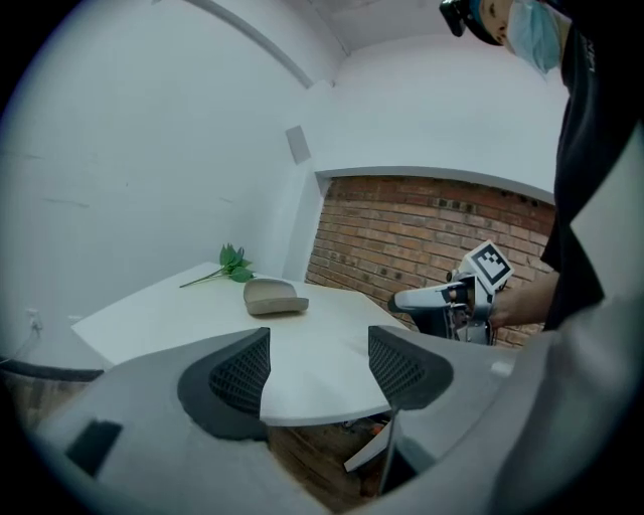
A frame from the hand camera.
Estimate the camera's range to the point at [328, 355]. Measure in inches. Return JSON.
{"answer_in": 10.6}

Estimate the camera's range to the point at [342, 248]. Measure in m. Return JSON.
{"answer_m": 0.907}

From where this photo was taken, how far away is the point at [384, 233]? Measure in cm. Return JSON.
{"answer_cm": 77.4}

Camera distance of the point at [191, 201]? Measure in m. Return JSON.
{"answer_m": 0.546}

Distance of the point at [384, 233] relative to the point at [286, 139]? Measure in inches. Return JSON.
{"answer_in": 33.7}

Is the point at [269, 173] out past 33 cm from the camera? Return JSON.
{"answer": true}

